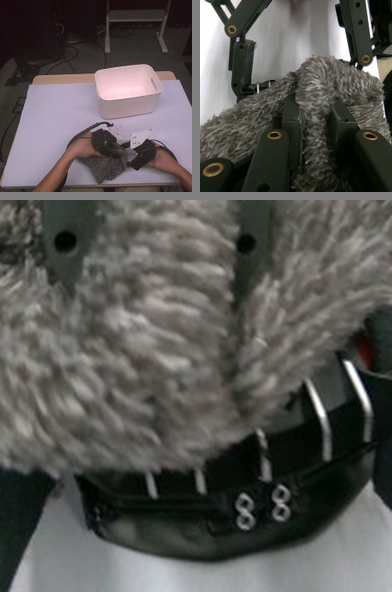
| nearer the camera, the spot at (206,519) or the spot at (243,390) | The spot at (243,390). |
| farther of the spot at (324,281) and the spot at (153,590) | The spot at (153,590). |
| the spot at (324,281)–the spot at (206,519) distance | 5.1 cm. |
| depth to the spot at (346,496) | 10.5 cm. |
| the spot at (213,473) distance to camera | 9.2 cm. |
